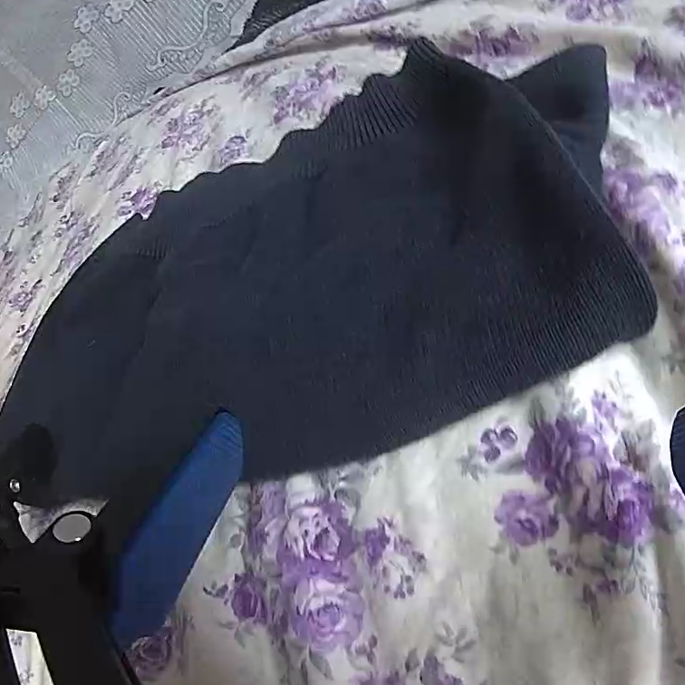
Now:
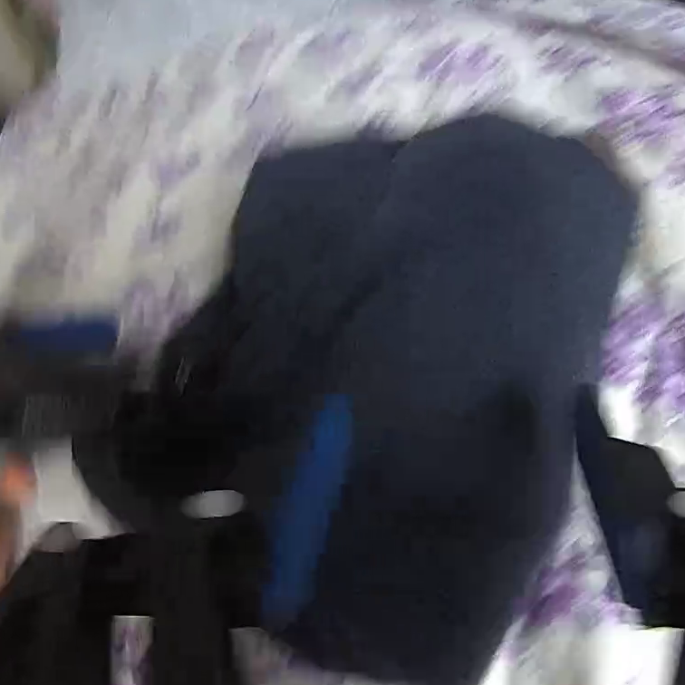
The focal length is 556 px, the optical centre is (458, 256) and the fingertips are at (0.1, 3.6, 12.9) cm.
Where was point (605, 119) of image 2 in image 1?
[276, 114]
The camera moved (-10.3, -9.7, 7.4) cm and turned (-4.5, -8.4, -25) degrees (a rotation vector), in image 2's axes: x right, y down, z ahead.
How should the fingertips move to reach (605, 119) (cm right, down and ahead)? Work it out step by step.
In image 1: (276, 114)
Lens distortion: too large to triangulate
Estimated depth ≈ 34.2 cm
Right of the camera ≈ 9.5 cm
Down from the camera ≈ -8.9 cm
From the fingertips = (right, down, depth) − fingertips = (9.5, -8.9, 34.2) − (0.1, 3.6, 12.9) = (9.4, -12.5, 21.3) cm
Between the fingers? no
